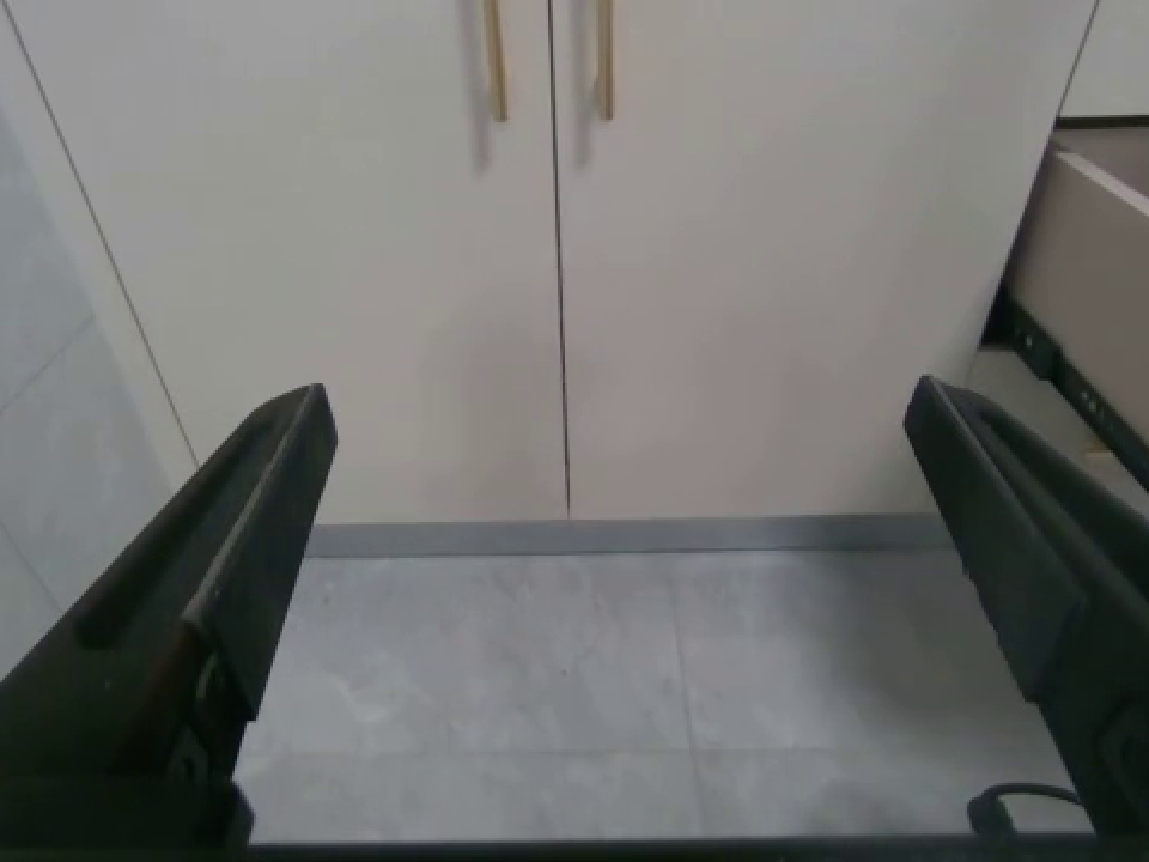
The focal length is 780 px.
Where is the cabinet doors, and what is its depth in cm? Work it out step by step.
Pixel: (546, 240)
Opposite edges: (114, 262), (557, 255)
Span in the image = √((557 − 114)² + (262 − 255)²) = 443 px
True span ≈ 39.9 cm
Distance from the camera = focal length × true span / span in the image = 780 × 39.9 / 443 = 70.3 cm
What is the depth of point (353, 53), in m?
0.584
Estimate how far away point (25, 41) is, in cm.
57.2
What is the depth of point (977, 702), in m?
0.821
